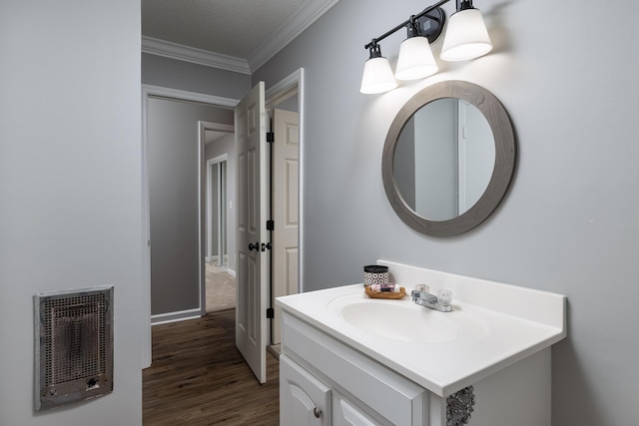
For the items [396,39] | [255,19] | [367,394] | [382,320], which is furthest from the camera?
[255,19]

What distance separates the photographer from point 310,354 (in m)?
1.13

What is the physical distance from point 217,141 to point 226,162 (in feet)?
1.76

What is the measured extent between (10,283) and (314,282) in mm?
1469

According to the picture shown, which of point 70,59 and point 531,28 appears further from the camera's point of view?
point 70,59

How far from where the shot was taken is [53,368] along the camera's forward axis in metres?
1.43

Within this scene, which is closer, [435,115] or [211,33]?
[435,115]

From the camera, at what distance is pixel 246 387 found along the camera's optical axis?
90.2 inches

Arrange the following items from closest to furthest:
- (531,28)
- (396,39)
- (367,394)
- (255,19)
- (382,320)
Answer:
(367,394)
(531,28)
(382,320)
(396,39)
(255,19)

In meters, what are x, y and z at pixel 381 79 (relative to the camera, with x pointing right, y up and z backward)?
(0.27, 0.57, -1.46)

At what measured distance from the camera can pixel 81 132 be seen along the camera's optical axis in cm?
148

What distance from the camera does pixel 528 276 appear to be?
1064mm

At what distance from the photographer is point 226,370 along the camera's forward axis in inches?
99.7

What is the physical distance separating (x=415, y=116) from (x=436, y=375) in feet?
3.41

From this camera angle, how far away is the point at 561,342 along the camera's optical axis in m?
0.99

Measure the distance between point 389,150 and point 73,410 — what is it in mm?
1787

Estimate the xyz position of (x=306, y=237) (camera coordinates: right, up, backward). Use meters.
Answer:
(-0.09, -0.17, -2.26)

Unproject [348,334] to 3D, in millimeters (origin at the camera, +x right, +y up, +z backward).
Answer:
(81, -336, -942)

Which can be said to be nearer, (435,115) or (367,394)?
(367,394)

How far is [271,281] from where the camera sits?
2.98m

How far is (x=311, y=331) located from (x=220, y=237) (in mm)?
5837

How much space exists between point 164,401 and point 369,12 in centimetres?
252

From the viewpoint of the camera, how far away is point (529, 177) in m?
1.07
